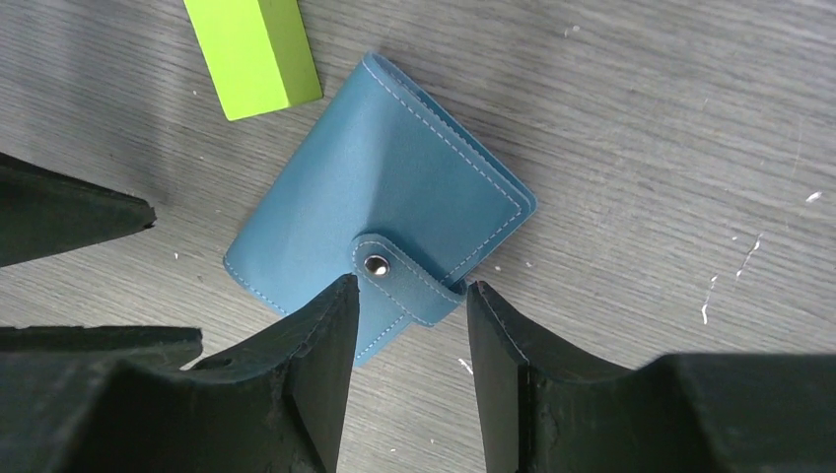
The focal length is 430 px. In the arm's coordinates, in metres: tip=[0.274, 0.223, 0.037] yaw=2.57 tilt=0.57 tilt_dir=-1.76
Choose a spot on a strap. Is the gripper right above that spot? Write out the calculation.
Strap: pixel (409, 286)
Going straight down, the gripper lands at: (415, 279)
Error right in the image ≈ -0.002 m
Error up in the image ≈ -0.004 m
Image right, in the arm's axes = (cos(yaw), sin(yaw)) = (cos(2.57), sin(2.57)) = (-0.841, 0.541)
Image up, in the arm's axes = (-sin(yaw), cos(yaw)) = (-0.541, -0.841)
Move = error right × image right + error up × image up = -0.002 × (-0.841, 0.541) + (-0.004) × (-0.541, -0.841) = (0.004, 0.002) m
Goal = tip + move = (0.274, 0.223) + (0.004, 0.002) = (0.278, 0.225) m
Distance to move = √(0.004² + 0.002²) = 0.004 m
Lined up (within 0.02 m)? 0.004 < 0.02, so yes
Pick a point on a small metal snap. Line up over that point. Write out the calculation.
Small metal snap: pixel (375, 264)
Going straight down, the gripper lands at: (415, 279)
Error right in the image ≈ -0.015 m
Error up in the image ≈ 0.005 m
Image right, in the arm's axes = (cos(yaw), sin(yaw)) = (cos(2.57), sin(2.57)) = (-0.841, 0.541)
Image up, in the arm's axes = (-sin(yaw), cos(yaw)) = (-0.541, -0.841)
Move = error right × image right + error up × image up = -0.015 × (-0.841, 0.541) + 0.005 × (-0.541, -0.841) = (0.010, -0.012) m
Goal = tip + move = (0.274, 0.223) + (0.010, -0.012) = (0.284, 0.211) m
Distance to move = √(0.010² + (-0.012)²) = 0.016 m
Lined up before moving (within 0.02 m)? 0.016 < 0.02, so yes
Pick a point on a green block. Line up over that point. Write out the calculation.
Green block: pixel (251, 54)
Going straight down, the gripper lands at: (415, 279)
Error right in the image ≈ -0.050 m
Error up in the image ≈ 0.075 m
Image right, in the arm's axes = (cos(yaw), sin(yaw)) = (cos(2.57), sin(2.57)) = (-0.841, 0.541)
Image up, in the arm's axes = (-sin(yaw), cos(yaw)) = (-0.541, -0.841)
Move = error right × image right + error up × image up = -0.050 × (-0.841, 0.541) + 0.075 × (-0.541, -0.841) = (0.001, -0.090) m
Goal = tip + move = (0.274, 0.223) + (0.001, -0.090) = (0.275, 0.133) m
Distance to move = √(0.001² + (-0.090)²) = 0.090 m
Lined up before moving (within 0.02 m)? 0.090 ≥ 0.02, so no
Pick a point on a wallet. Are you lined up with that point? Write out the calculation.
Wallet: pixel (384, 218)
Going straight down, the gripper lands at: (415, 279)
Error right in the image ≈ -0.011 m
Error up in the image ≈ 0.021 m
Image right, in the arm's axes = (cos(yaw), sin(yaw)) = (cos(2.57), sin(2.57)) = (-0.841, 0.541)
Image up, in the arm's axes = (-sin(yaw), cos(yaw)) = (-0.541, -0.841)
Move = error right × image right + error up × image up = -0.011 × (-0.841, 0.541) + 0.021 × (-0.541, -0.841) = (-0.002, -0.024) m
Goal = tip + move = (0.274, 0.223) + (-0.002, -0.024) = (0.272, 0.199) m
Distance to move = √((-0.002)² + (-0.024)²) = 0.024 m
Lined up (within 0.02 m)? 0.024 ≥ 0.02, so no
